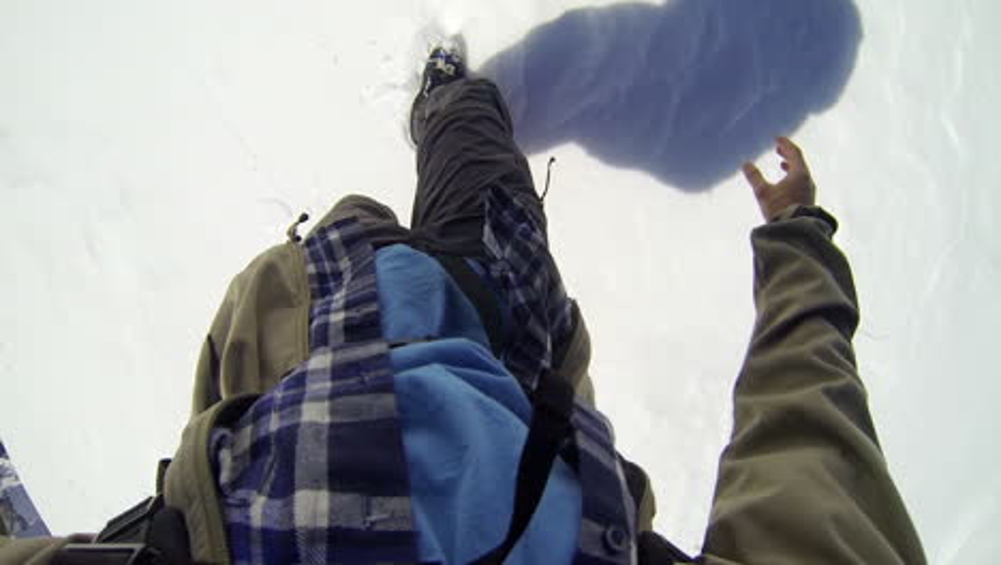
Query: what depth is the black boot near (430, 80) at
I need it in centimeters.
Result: 160 centimeters
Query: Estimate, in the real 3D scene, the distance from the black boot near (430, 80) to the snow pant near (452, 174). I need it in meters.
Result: 0.43 meters
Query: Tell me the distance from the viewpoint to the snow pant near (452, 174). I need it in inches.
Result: 50 inches
